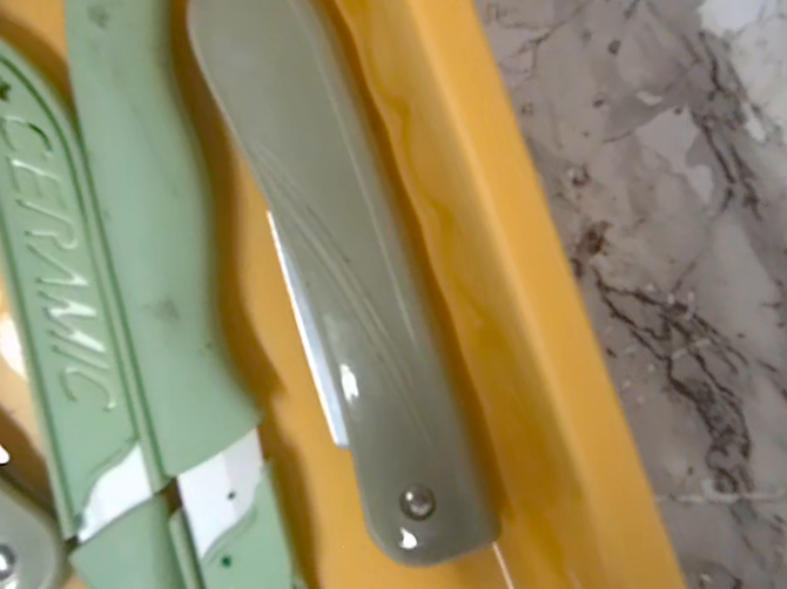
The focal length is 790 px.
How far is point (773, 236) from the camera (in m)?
0.134
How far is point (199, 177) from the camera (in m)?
0.124
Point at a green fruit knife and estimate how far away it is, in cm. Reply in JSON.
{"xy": [122, 200], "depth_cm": 12.2}
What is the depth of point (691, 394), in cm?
13.6
